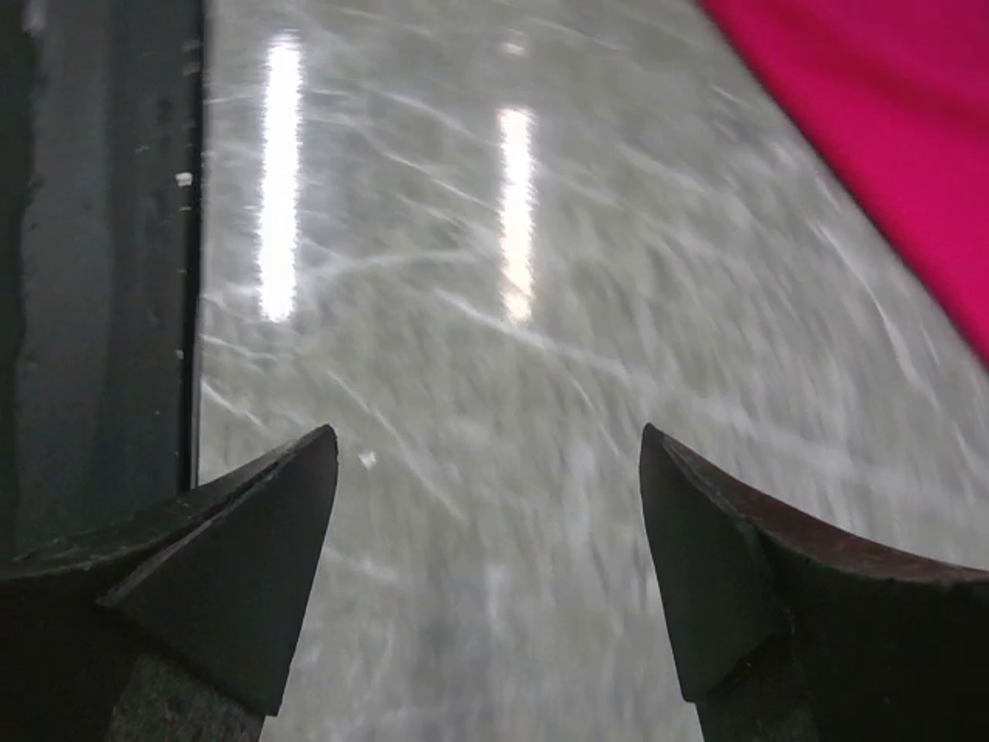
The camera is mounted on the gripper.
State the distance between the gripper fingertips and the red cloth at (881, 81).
0.308 metres
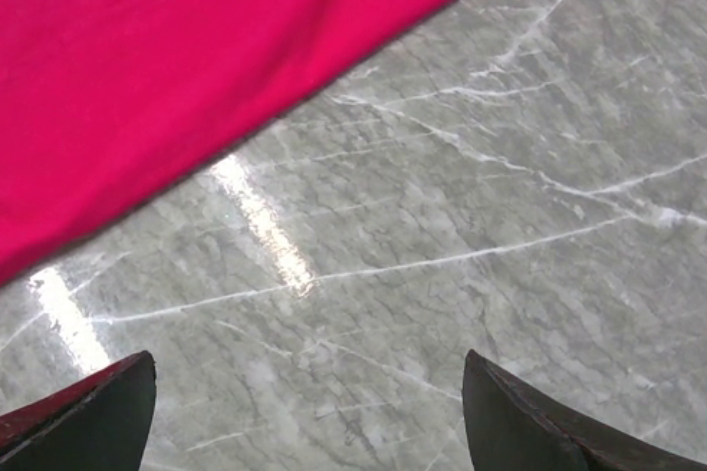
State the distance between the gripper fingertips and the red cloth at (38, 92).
0.284 metres
